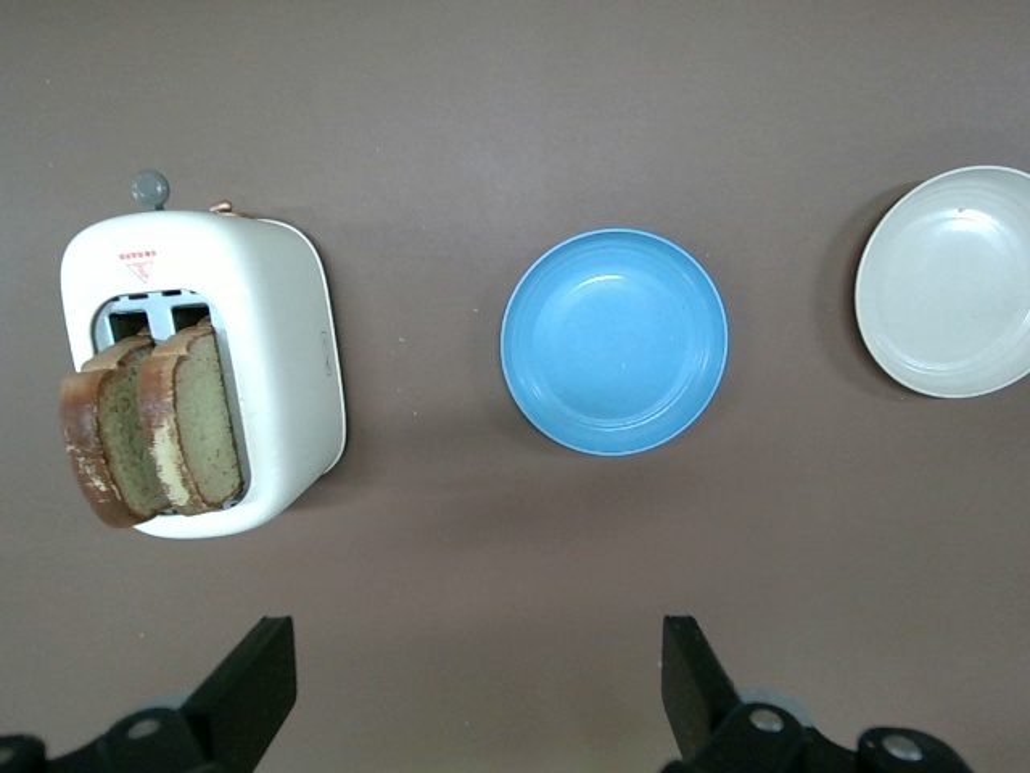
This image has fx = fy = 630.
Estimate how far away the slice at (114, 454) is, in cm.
37.9
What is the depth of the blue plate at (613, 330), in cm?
56.0
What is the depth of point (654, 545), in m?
0.608
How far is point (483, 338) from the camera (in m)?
0.568
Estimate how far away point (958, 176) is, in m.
0.527
